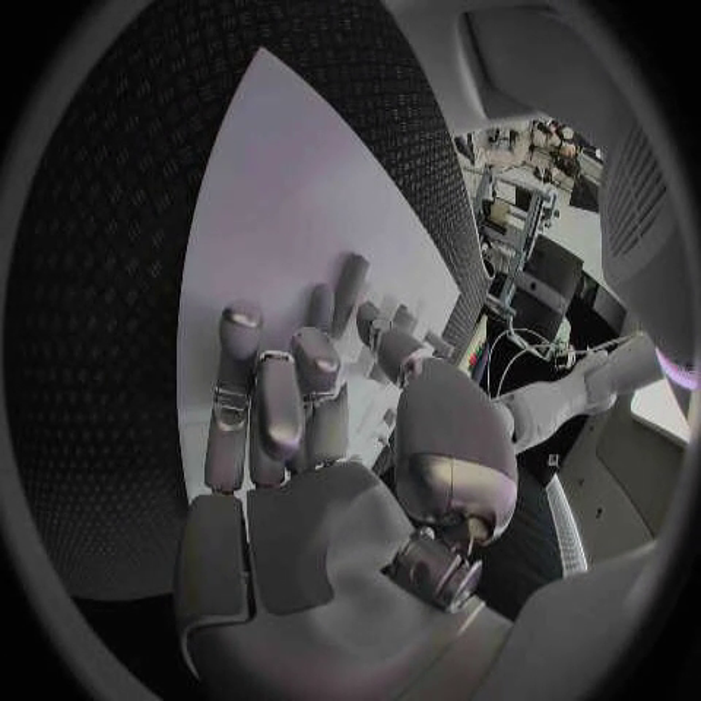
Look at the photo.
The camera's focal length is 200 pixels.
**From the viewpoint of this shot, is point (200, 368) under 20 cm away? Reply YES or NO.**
YES.

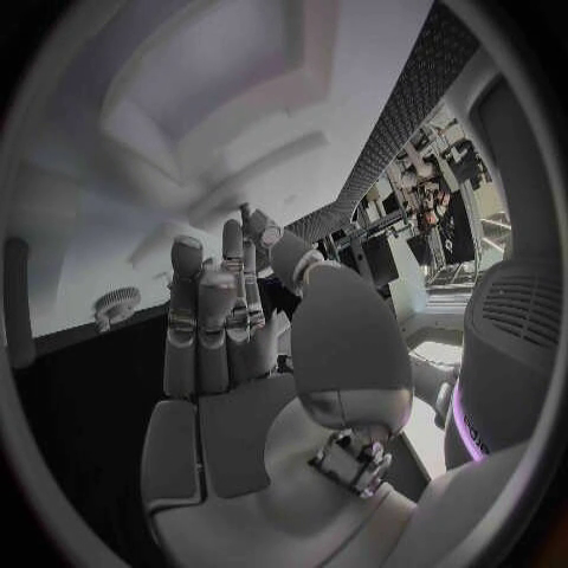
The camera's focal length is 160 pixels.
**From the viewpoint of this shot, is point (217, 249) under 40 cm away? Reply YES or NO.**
YES.

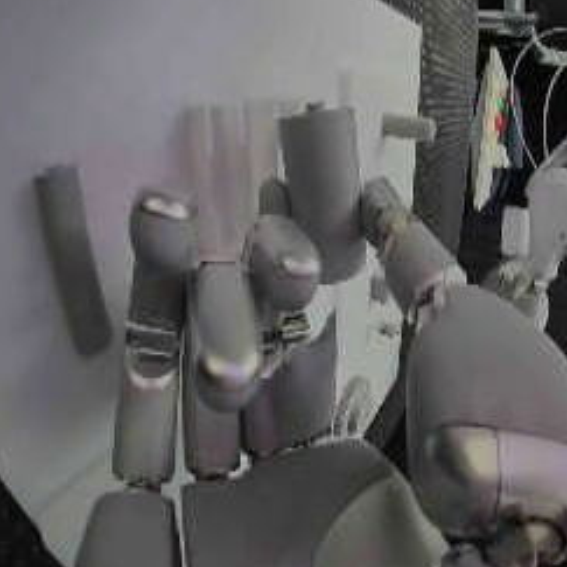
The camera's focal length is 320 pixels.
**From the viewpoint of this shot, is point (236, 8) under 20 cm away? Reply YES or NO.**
YES.

